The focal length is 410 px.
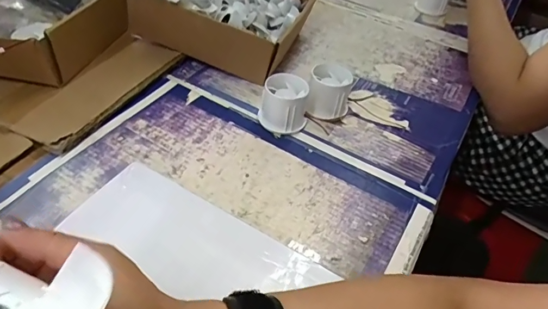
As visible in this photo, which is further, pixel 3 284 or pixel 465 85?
pixel 465 85

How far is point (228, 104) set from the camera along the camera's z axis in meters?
0.515

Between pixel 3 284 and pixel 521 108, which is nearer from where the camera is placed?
pixel 3 284

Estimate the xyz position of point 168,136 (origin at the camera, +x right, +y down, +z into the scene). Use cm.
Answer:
(-12.0, -2.0, 46.8)

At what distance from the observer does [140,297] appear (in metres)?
0.231

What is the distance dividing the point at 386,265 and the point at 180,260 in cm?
18.7

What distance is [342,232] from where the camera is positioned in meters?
0.400

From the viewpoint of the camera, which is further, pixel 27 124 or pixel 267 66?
pixel 267 66

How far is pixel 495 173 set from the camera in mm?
719

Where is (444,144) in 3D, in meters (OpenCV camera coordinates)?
(0.210, -0.012, 0.507)

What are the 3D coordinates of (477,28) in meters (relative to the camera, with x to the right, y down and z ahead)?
(0.275, -0.170, 0.556)

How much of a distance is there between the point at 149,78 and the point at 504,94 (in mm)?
463

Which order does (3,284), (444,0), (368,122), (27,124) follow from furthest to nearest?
(444,0)
(368,122)
(27,124)
(3,284)

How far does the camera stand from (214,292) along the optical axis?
1.117 feet

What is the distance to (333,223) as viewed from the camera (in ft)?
1.334

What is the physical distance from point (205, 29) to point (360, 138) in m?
0.237

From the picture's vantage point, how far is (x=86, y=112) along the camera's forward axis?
46.0 cm

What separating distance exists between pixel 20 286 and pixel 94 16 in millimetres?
393

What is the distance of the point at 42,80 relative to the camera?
1.602ft

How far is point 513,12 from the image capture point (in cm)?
96.9

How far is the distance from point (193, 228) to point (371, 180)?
0.198m

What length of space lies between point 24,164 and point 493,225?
2.529 ft

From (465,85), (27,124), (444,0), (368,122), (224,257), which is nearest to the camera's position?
(224,257)
